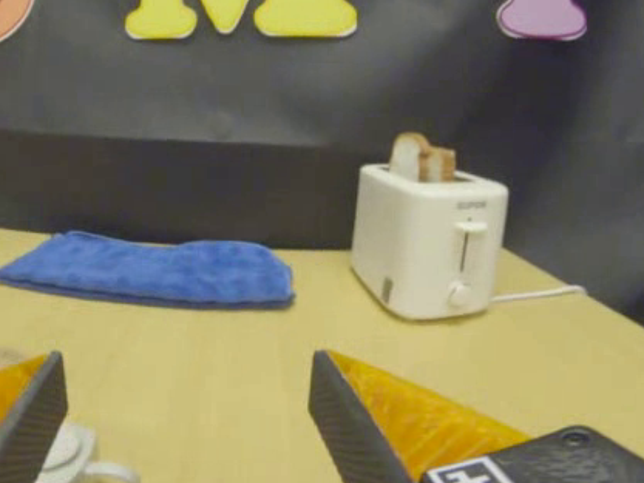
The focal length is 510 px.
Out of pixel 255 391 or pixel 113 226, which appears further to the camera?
pixel 113 226

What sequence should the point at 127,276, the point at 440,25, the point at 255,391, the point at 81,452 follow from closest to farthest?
the point at 81,452 < the point at 255,391 < the point at 127,276 < the point at 440,25

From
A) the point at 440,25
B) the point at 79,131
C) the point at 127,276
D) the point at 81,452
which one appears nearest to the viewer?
the point at 81,452

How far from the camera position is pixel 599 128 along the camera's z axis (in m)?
0.691

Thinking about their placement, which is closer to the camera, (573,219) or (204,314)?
(204,314)

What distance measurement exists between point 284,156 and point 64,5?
1.553ft

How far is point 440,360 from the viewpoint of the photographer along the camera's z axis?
1.535ft

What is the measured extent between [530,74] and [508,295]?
0.353m

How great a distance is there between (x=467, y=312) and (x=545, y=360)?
0.384 ft

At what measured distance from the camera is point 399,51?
67.3cm

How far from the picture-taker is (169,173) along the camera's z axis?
0.753 m

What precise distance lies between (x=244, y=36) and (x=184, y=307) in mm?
453

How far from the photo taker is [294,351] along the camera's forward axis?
480 millimetres

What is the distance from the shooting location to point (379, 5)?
659 millimetres

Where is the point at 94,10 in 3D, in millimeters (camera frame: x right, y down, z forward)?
(-351, -427, 684)

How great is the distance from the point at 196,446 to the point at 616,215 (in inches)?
28.44

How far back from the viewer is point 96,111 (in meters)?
0.721

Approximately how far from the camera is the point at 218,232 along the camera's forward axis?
31.24 inches

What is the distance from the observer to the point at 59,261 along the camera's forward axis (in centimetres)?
58.8

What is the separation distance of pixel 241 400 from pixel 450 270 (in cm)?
26.1

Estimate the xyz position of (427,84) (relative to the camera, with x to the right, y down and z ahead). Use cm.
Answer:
(16.0, -24.6, 69.0)

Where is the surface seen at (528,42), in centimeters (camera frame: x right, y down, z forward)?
(32.2, -30.6, 65.3)

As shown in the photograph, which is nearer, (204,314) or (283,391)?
(283,391)
